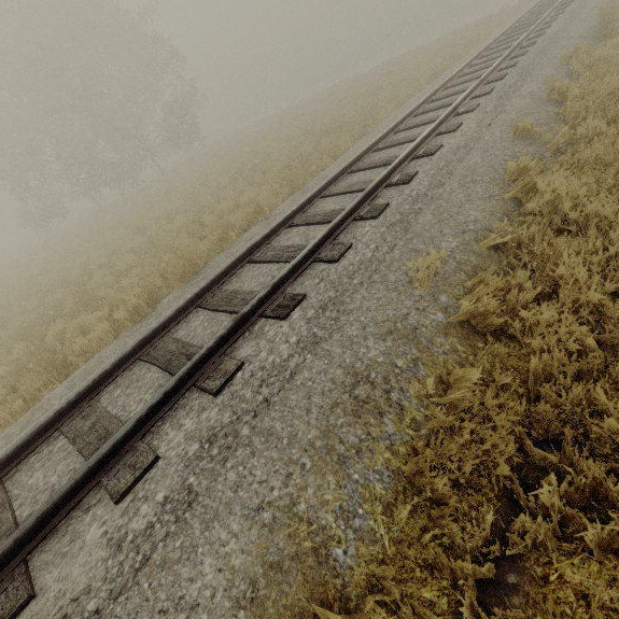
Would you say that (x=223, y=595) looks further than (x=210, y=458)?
No

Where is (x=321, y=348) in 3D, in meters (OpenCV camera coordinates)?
(0.12, 0.42, 3.79)

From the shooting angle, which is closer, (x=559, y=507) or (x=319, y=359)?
(x=559, y=507)

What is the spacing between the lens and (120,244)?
48.4 feet

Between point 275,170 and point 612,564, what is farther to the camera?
point 275,170

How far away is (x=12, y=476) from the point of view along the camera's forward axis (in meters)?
3.86

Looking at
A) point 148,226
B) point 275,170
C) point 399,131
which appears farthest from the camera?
point 148,226

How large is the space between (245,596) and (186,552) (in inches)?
23.7

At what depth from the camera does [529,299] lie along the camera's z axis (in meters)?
3.45

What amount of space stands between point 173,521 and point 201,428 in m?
0.79

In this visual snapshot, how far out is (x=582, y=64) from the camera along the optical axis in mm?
7901

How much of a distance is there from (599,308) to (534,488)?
1873 millimetres

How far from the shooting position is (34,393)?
19.8ft

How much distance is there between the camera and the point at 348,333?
382 cm

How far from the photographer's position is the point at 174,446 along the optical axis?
323 centimetres

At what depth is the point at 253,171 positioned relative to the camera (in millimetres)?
14418

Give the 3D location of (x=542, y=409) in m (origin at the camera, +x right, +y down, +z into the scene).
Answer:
(1.64, 0.71, 2.49)

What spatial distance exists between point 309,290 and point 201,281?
3150mm

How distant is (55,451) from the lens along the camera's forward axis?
12.8ft

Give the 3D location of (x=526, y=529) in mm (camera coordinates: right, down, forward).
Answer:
(1379, 1396, 2226)

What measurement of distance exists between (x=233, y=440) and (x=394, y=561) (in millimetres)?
1604

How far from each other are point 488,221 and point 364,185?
286cm

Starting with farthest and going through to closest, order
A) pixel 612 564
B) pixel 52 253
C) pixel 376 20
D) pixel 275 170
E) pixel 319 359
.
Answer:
pixel 376 20 > pixel 52 253 > pixel 275 170 > pixel 319 359 > pixel 612 564
